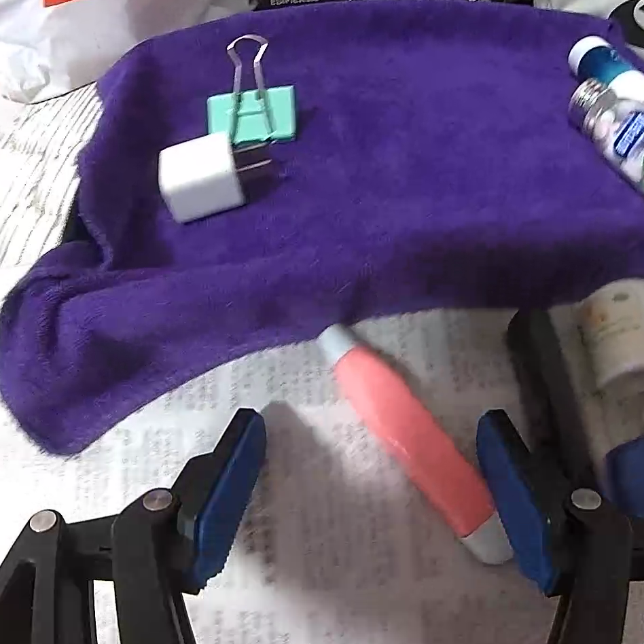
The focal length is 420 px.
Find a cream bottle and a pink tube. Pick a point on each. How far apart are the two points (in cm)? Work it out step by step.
Cream bottle: pixel (621, 342), depth ≈ 11.2 cm
Pink tube: pixel (412, 437), depth ≈ 11.2 cm
Offset across the image ≈ 7.0 cm
Depth offset = 11.2 − 11.2 = 0.0 cm
Straight-line distance = √(offset across the image² + depth offset²) = √(7.0² + 0.0²) = 7.0 cm
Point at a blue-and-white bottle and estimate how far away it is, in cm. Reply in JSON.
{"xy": [615, 73], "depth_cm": 18.8}
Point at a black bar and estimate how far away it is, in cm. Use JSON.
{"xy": [541, 354], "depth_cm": 11.6}
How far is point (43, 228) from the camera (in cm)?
16.5
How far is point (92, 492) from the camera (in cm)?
10.6
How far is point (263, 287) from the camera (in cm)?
10.8
